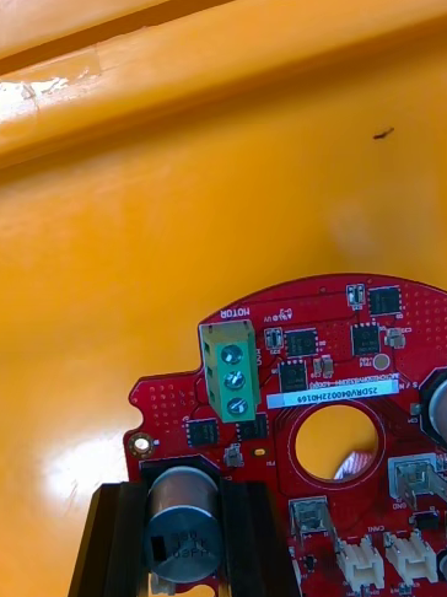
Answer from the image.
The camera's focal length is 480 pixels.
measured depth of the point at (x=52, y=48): 0.097 m
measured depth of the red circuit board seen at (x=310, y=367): 0.111 m
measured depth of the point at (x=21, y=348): 0.193 m
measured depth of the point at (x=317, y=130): 0.172 m
